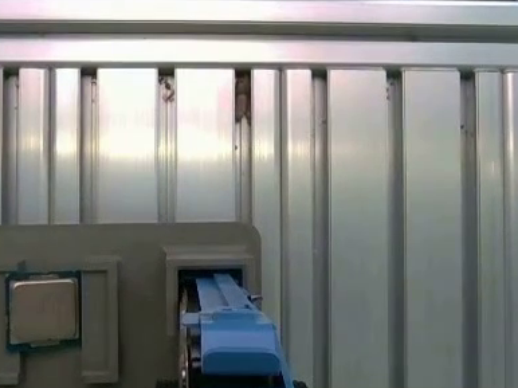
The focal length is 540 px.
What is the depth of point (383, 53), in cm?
28.0
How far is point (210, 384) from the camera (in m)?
0.125
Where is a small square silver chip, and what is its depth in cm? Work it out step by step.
Location: (43, 301)
Endpoints: (44, 275), (44, 344)
Span in pixels = 344 - 275 = 69 px
Physical span ≈ 3.3 cm
Depth = focal length * physical span / span in pixels = 540 * 3.3 / 69 = 25.8 cm
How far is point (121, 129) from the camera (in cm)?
27.6
